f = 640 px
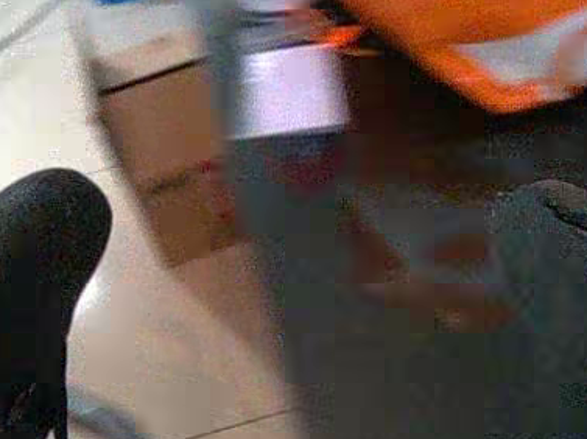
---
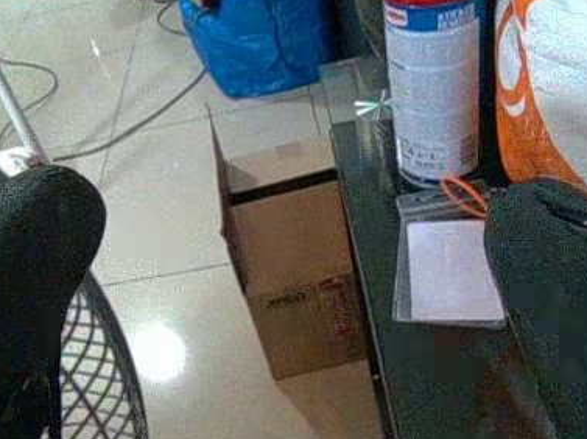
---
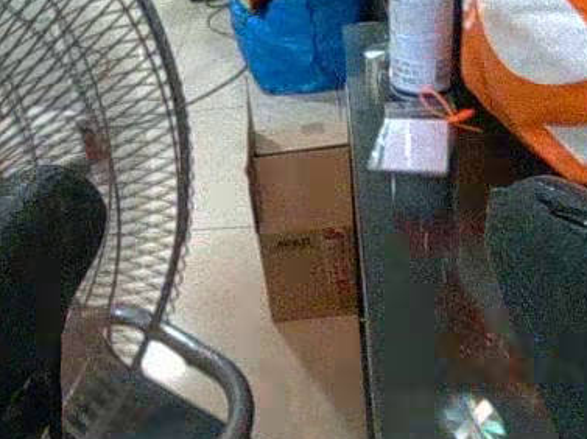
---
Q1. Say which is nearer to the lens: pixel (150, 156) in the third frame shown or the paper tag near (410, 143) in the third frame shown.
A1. pixel (150, 156) in the third frame shown

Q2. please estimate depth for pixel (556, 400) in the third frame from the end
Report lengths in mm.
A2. 84mm

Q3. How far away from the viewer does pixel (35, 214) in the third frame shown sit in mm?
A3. 78mm

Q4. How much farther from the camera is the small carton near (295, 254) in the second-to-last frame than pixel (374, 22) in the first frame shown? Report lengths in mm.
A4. 501mm

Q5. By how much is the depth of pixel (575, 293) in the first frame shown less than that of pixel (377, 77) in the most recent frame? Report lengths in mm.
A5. 551mm

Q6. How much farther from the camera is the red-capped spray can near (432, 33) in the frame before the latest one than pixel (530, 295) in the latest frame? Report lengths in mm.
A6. 273mm

